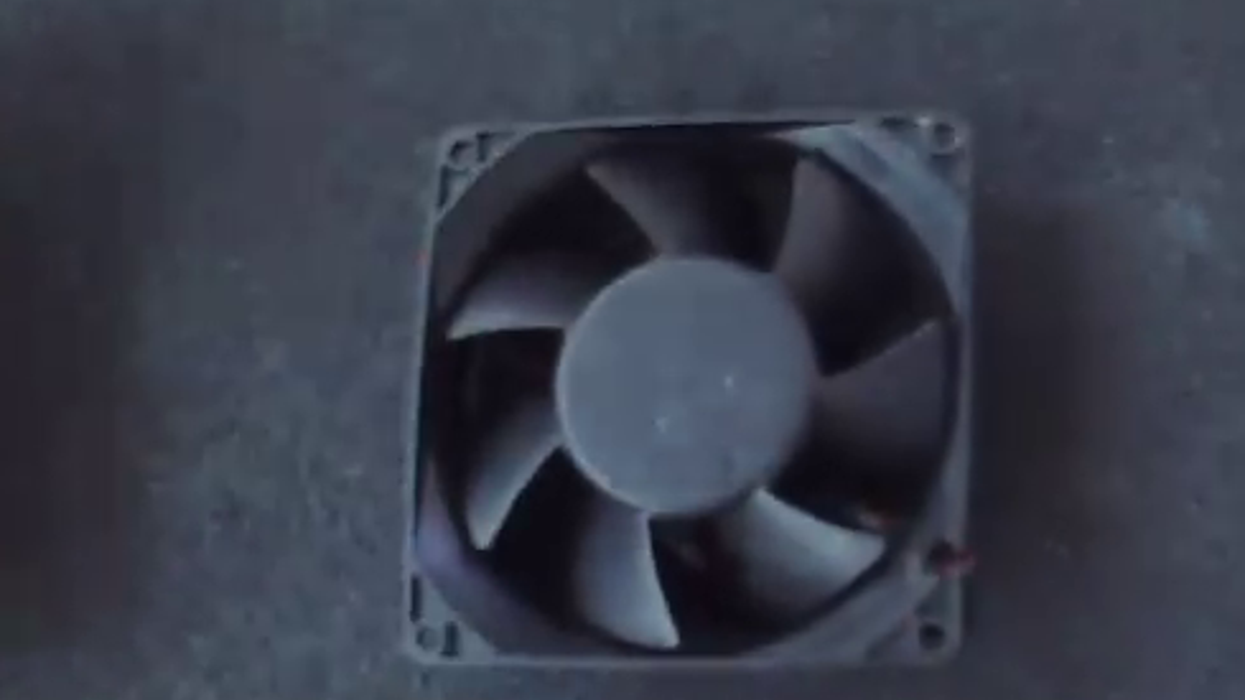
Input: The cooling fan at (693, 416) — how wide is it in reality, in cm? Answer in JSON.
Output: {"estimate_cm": 9.3}
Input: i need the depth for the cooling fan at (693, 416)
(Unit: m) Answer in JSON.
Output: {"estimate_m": 0.226}
